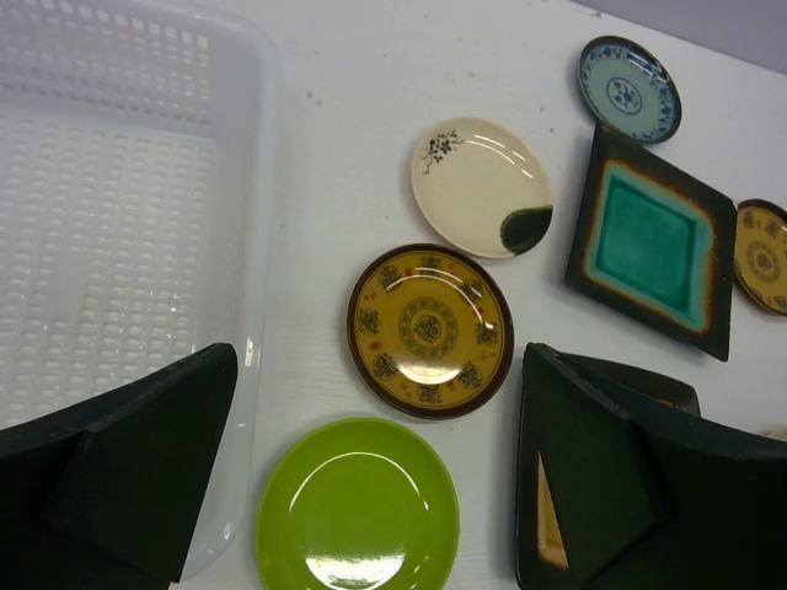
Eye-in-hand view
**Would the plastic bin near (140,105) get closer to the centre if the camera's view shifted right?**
no

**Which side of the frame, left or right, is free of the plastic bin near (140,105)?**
right

